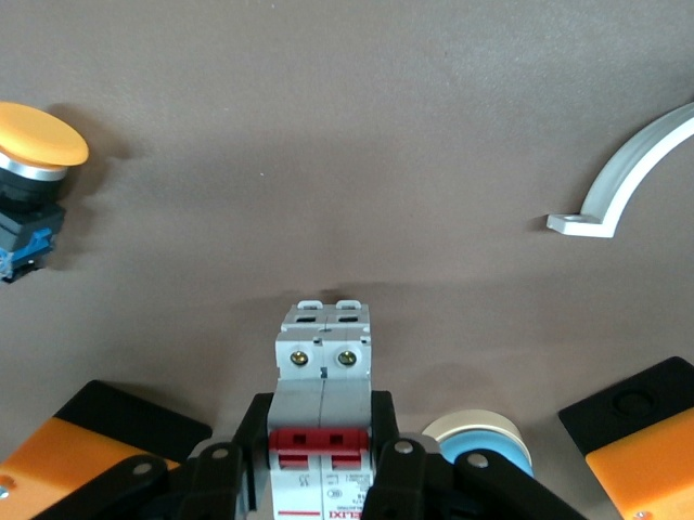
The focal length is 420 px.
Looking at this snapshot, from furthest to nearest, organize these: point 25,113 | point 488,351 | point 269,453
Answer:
point 488,351 → point 25,113 → point 269,453

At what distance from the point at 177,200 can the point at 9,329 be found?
0.417 feet

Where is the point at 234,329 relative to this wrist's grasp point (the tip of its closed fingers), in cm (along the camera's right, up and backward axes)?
(-5.1, 2.3, -6.0)

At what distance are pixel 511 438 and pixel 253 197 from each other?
18.4cm

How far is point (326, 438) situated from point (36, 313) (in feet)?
0.62

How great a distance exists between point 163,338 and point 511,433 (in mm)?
196

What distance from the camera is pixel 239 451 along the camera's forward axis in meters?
0.12

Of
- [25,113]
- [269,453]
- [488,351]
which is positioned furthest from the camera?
[488,351]

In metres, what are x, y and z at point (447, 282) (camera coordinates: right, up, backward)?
(0.049, -0.010, -0.211)

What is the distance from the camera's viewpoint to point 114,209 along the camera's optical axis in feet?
0.67

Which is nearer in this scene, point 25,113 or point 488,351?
point 25,113

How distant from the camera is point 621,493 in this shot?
0.18m

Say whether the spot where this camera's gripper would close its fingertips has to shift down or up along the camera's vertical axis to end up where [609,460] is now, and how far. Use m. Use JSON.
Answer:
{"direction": "down", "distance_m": 0.034}

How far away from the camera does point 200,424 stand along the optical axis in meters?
0.24

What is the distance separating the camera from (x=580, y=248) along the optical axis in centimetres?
20.3

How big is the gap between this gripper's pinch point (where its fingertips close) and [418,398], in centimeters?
8.7

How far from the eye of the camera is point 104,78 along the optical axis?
0.18 m

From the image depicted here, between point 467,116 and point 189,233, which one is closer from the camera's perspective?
point 467,116

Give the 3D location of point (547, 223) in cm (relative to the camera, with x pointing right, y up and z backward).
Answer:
(9.4, 1.8, -19.9)

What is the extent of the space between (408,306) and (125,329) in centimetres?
15.3

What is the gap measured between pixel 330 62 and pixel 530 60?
0.280ft

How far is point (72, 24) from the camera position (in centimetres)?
17.9

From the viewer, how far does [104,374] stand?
237mm

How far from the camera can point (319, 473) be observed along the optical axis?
13.7 cm

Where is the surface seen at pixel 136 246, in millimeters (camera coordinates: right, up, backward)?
(-108, 8, -211)

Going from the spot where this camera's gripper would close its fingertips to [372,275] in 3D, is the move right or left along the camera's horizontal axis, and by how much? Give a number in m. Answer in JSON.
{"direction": "right", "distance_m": 0.022}

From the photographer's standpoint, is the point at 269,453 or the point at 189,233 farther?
the point at 189,233
